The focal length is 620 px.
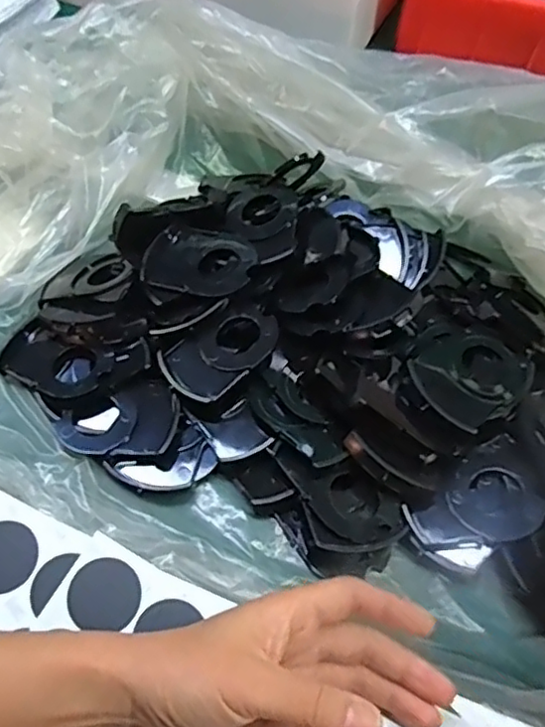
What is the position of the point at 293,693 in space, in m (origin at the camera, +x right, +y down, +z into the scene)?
(0.008, 0.139, 0.266)

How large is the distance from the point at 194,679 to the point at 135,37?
438 mm

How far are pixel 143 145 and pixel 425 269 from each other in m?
0.228

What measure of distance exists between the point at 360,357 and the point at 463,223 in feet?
0.527

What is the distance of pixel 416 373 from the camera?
39.8 cm

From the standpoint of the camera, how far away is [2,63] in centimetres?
44.8

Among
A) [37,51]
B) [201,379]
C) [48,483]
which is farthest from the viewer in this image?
[37,51]

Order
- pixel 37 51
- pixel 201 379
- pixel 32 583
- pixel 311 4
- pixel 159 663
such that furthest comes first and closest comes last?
pixel 311 4 > pixel 37 51 > pixel 201 379 > pixel 32 583 > pixel 159 663

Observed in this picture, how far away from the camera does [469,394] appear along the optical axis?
0.399m

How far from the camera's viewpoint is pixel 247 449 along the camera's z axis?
38.7 cm

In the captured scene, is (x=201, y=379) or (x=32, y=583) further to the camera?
(x=201, y=379)

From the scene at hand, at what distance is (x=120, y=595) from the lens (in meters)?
0.341

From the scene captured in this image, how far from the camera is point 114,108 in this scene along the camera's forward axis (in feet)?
1.514

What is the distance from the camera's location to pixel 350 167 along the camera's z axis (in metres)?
0.496

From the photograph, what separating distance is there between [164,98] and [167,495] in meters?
0.315

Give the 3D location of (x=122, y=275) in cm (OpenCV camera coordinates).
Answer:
(-10.6, -6.2, 42.9)

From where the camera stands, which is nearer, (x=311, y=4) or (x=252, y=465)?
(x=252, y=465)

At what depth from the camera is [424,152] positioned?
18.40 inches

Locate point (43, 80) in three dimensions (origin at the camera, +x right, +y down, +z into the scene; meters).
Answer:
(-0.177, -0.218, 0.460)

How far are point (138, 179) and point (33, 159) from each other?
0.097m

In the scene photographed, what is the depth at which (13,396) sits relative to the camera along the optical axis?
40.3cm

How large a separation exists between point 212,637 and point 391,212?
356mm

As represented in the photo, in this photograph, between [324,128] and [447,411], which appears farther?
[324,128]
